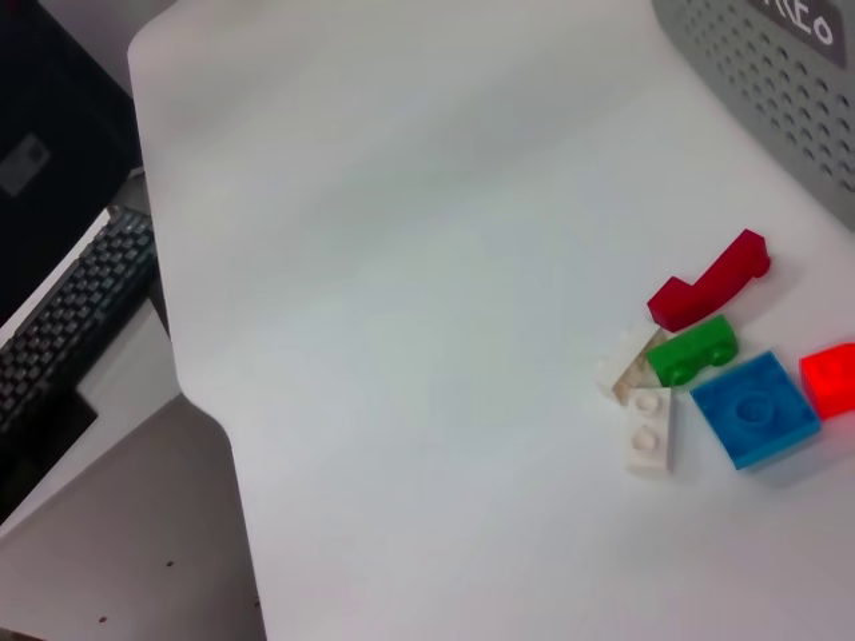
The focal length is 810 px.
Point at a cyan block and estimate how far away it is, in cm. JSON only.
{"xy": [752, 406], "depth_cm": 28.9}
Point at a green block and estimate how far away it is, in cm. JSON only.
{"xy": [708, 343], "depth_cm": 30.6}
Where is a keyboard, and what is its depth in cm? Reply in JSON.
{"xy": [99, 293], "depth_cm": 83.9}
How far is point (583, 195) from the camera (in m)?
0.388
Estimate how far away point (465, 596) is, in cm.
31.0
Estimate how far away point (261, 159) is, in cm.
52.1
